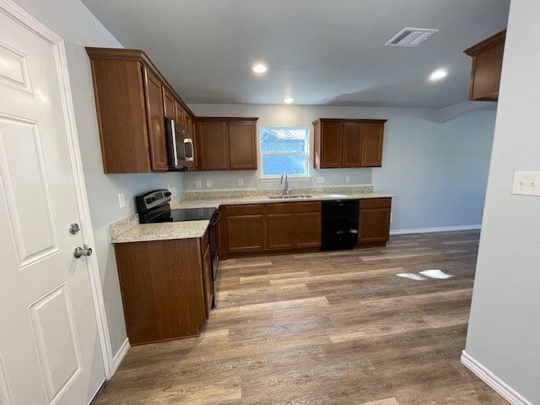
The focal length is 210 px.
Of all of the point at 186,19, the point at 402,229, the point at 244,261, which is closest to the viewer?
the point at 186,19

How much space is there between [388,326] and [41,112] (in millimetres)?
2841

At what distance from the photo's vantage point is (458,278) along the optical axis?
2723 millimetres

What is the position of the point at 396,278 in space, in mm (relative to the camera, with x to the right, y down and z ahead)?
(1619, 969, 2744)

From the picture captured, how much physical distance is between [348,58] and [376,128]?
76.7 inches

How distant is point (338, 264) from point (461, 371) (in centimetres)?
173

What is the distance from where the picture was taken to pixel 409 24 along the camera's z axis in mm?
1698

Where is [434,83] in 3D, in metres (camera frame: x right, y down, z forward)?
(2.28, -1.64, 2.96)

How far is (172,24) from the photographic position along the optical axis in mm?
1640

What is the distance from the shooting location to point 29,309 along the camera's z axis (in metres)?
0.96

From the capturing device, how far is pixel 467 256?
10.9 feet

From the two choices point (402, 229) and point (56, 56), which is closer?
point (56, 56)

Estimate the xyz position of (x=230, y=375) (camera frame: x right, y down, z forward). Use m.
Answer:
(-0.27, 1.20, 1.49)

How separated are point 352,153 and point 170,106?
2.99 m

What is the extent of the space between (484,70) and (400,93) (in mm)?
1907

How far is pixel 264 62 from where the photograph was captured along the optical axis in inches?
87.7

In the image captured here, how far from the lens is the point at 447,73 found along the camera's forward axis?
266 cm

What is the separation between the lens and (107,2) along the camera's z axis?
4.58 feet

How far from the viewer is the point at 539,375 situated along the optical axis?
1164 millimetres

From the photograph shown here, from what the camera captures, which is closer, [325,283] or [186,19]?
[186,19]

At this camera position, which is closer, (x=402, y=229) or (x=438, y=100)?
(x=438, y=100)

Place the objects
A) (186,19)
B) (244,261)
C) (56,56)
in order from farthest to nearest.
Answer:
(244,261), (186,19), (56,56)

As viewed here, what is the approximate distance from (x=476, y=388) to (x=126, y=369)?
2.37 metres
